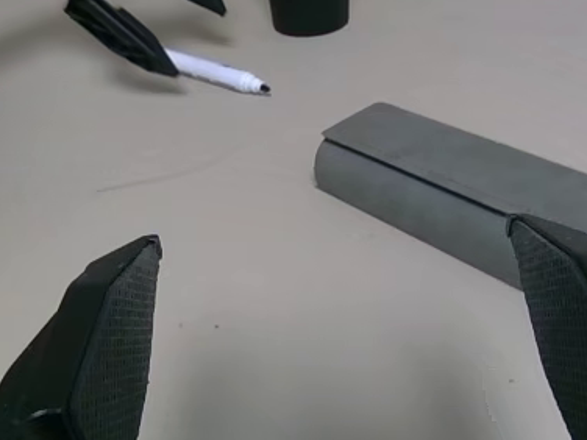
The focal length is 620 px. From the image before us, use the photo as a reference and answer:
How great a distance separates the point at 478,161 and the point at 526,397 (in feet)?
0.322

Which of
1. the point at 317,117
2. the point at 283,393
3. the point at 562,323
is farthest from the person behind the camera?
the point at 317,117

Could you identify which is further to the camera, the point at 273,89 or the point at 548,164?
the point at 273,89

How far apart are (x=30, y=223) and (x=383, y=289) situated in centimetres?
16.7

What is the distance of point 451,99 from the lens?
347 millimetres

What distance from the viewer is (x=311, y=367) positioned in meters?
0.215

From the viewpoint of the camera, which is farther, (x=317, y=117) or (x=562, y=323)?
(x=317, y=117)

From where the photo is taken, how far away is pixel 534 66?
0.369 metres

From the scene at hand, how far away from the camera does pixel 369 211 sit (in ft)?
0.899

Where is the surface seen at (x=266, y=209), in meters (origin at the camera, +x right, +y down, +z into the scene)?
(-0.012, -0.005, 0.283)

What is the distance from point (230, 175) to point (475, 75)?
165 mm

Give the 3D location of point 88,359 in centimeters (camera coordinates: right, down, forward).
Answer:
(-2.9, 2.0, 8.6)

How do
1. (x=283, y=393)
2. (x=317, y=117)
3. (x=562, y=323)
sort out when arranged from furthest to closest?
1. (x=317, y=117)
2. (x=283, y=393)
3. (x=562, y=323)

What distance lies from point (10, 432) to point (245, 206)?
214 mm

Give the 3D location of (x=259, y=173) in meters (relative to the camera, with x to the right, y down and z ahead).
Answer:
(-0.017, -0.023, 0.306)

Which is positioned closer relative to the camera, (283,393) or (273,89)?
(283,393)

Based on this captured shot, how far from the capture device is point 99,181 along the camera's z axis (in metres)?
0.309

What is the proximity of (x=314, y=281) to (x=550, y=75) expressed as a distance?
21.1 centimetres

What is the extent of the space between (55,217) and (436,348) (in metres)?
0.184

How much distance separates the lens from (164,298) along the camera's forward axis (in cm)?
24.5

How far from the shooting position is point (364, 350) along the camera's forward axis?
0.720ft

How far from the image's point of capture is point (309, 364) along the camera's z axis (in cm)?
21.6

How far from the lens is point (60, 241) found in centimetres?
27.6
